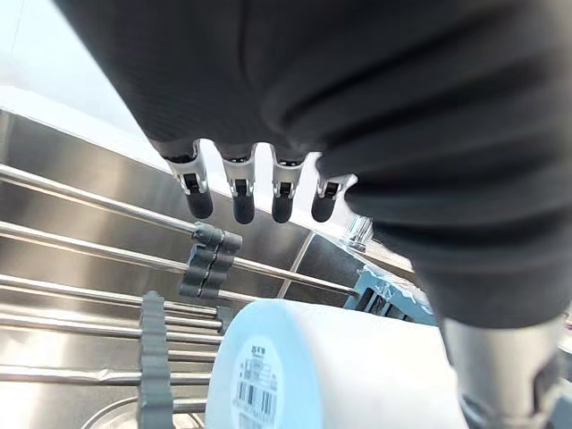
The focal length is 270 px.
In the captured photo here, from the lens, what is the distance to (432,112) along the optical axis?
52 mm

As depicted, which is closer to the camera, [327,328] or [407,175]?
[407,175]

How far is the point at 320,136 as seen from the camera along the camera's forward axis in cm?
6.7

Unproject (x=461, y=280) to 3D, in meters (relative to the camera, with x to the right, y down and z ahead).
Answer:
(0.039, 0.013, 0.062)

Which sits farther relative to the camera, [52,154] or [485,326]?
[52,154]

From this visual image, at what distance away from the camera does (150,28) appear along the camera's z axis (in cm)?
5.5

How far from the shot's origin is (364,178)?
67 millimetres

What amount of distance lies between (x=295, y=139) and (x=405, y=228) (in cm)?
3.7

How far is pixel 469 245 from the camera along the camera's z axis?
0.059 metres

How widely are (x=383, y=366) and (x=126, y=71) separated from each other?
0.106 m

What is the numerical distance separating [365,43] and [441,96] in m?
0.017

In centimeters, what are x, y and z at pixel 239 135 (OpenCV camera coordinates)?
(-1.6, -2.7, 8.3)

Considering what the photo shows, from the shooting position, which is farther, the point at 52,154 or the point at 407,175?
the point at 52,154

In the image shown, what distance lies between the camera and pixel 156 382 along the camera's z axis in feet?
0.240

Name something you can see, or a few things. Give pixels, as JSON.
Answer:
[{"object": "sticker", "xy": [255, 389]}]

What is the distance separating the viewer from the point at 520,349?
6.2cm

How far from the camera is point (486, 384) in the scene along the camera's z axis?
0.220ft

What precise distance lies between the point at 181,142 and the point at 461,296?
3.67 inches
